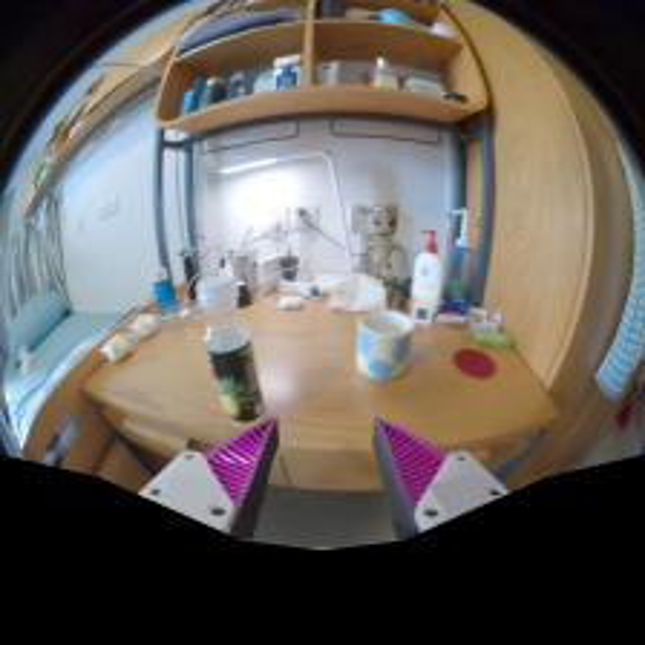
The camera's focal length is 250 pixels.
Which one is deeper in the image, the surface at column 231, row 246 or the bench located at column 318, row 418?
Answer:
the surface at column 231, row 246
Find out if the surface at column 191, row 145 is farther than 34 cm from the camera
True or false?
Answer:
true
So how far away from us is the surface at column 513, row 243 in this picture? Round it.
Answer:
41 cm
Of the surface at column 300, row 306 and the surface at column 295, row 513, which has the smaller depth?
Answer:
the surface at column 300, row 306
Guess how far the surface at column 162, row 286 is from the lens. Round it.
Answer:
55 cm
